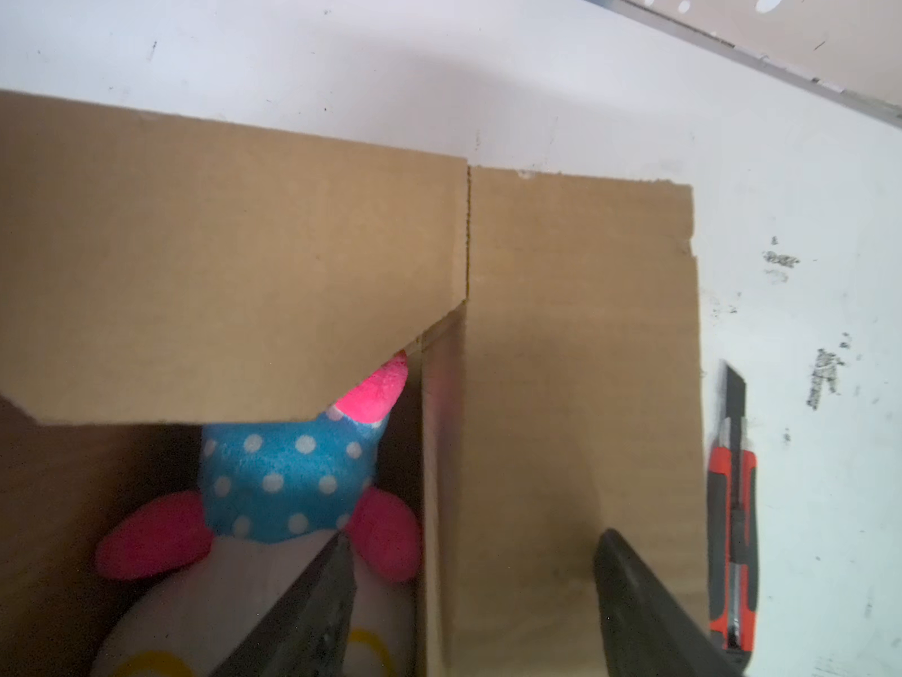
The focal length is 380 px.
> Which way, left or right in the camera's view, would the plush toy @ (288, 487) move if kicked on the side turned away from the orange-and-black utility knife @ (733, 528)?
Right
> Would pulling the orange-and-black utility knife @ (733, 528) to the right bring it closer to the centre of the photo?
No
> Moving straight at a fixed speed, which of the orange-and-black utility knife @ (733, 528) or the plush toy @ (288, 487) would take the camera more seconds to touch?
The orange-and-black utility knife
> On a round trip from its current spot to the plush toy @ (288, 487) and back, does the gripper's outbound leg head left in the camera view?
Yes
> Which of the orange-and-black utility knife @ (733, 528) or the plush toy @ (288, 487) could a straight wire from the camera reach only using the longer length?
The orange-and-black utility knife
